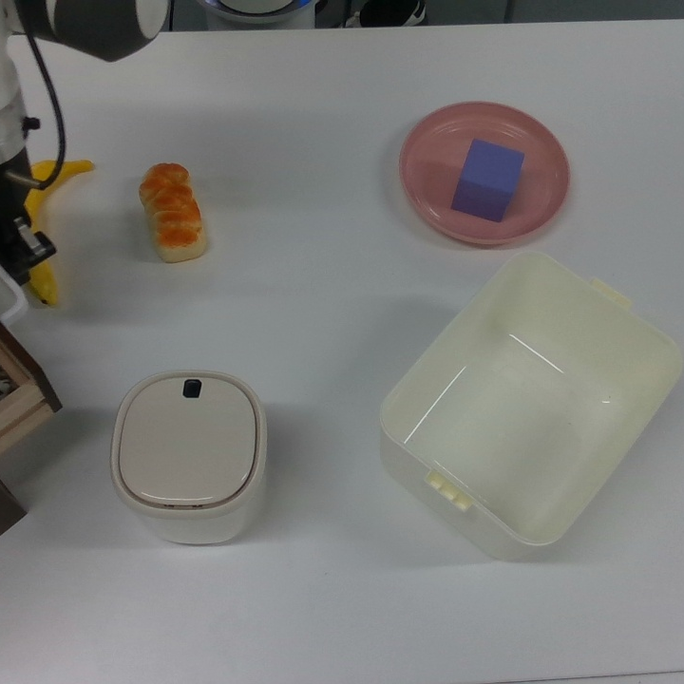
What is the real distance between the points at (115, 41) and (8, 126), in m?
0.103
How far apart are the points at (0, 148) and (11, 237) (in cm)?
10.2
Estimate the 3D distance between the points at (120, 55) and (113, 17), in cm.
4.1
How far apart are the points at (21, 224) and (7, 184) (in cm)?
4.8
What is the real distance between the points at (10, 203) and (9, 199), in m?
0.005
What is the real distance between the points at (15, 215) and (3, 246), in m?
0.055
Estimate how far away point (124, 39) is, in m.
0.617
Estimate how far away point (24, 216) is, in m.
0.714
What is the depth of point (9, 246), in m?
0.756
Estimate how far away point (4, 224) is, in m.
0.711
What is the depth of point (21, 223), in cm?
71.7
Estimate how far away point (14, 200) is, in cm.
69.4
